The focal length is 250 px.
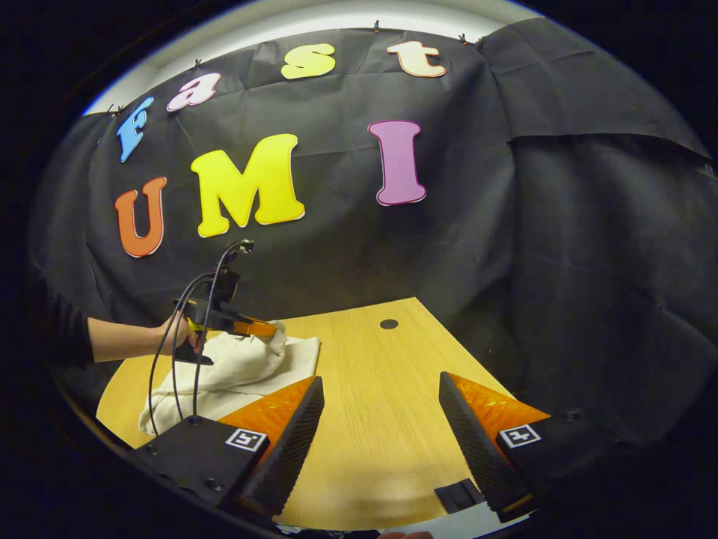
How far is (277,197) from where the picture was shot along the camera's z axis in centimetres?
65.6

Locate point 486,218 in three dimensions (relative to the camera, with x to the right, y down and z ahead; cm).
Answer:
(43.2, -20.0, 72.0)

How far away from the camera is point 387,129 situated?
0.625 metres

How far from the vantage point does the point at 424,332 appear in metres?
0.615

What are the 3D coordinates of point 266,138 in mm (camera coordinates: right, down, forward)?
(-293, -452, 595)

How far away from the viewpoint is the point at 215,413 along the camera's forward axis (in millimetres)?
343

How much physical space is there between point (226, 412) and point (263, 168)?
0.720m

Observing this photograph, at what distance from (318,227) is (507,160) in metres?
0.696

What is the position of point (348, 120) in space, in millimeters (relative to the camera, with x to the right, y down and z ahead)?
(-46, -526, 611)

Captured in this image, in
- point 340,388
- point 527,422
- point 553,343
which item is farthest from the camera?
point 553,343

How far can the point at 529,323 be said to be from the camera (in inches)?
25.12

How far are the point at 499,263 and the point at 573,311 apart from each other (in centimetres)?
34.1

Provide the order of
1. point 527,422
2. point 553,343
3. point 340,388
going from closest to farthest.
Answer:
point 527,422
point 340,388
point 553,343

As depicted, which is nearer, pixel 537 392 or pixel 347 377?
pixel 347 377

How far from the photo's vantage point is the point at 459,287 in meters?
0.798

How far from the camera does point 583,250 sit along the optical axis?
16.50 inches

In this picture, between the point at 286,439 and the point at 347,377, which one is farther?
the point at 347,377

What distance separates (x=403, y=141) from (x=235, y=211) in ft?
1.869

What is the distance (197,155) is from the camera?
0.577 metres

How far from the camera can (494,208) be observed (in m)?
0.700

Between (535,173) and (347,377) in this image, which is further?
(535,173)

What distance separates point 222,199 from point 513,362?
1205 millimetres

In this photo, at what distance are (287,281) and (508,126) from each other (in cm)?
99.0
